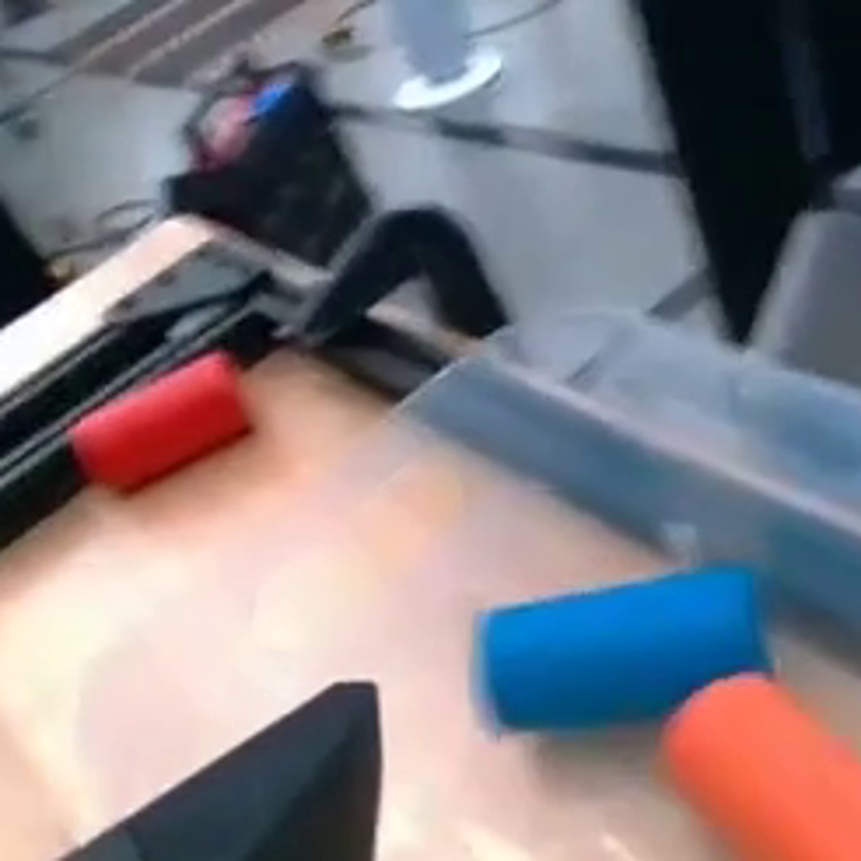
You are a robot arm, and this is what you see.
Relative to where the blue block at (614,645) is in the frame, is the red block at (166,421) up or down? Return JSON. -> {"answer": "up"}
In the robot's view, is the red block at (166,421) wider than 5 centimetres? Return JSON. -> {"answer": false}
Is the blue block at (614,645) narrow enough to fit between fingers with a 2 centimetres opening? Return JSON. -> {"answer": false}
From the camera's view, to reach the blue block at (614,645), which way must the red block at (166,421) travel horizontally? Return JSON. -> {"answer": "right"}
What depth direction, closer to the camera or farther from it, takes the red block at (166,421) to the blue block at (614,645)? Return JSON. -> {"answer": "closer"}
